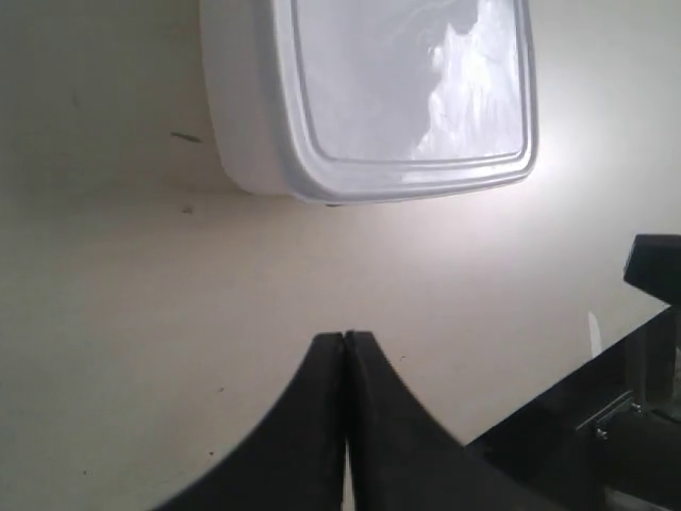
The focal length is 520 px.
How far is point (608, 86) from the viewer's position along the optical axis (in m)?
0.51

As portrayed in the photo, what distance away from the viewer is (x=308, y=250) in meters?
0.27

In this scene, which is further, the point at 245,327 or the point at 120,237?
the point at 245,327

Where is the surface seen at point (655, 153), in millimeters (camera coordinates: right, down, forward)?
(347, -85, 578)

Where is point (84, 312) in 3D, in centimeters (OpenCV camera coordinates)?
(-9.7, 3.1, 20.3)

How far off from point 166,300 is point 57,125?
0.08m

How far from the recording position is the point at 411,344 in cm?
32.3

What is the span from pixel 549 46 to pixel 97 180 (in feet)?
1.24

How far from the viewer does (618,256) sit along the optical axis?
51.1 centimetres

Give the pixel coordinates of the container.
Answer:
(394, 96)

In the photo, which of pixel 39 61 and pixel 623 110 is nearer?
pixel 39 61

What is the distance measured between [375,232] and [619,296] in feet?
1.09

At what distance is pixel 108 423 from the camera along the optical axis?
0.21 m

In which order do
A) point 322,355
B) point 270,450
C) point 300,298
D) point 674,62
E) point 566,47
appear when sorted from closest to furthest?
point 270,450 < point 322,355 < point 300,298 < point 566,47 < point 674,62

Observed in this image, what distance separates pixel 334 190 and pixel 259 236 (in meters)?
0.10

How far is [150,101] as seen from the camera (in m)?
0.22

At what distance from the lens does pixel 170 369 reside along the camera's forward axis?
225mm

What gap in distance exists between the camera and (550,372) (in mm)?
430
